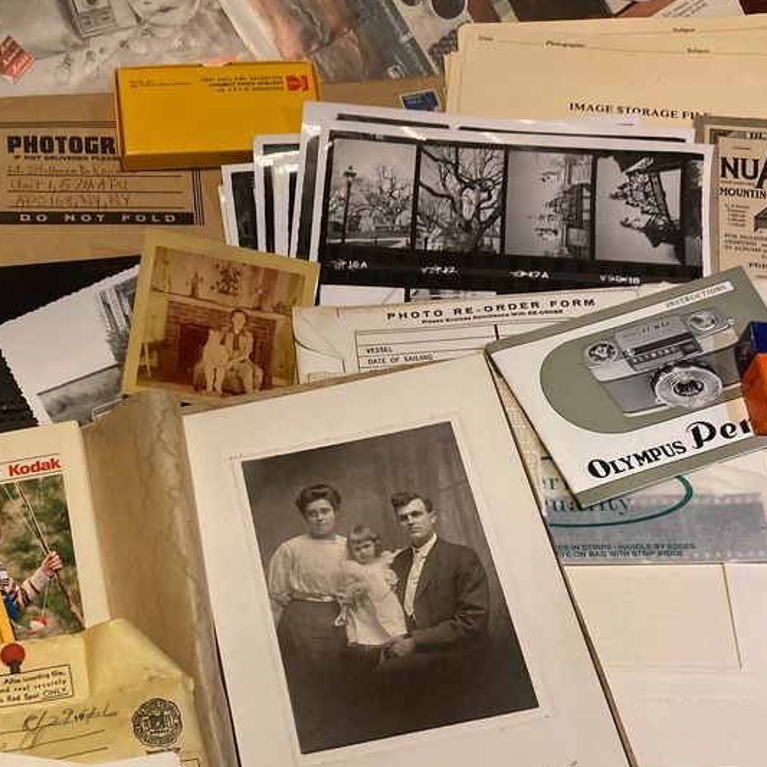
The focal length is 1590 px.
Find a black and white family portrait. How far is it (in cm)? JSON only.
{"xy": [383, 590], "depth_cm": 61.7}
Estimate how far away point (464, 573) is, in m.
0.617
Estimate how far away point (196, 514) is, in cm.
61.9
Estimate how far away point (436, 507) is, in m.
0.626
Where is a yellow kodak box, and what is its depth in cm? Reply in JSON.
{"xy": [206, 111], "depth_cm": 69.9}
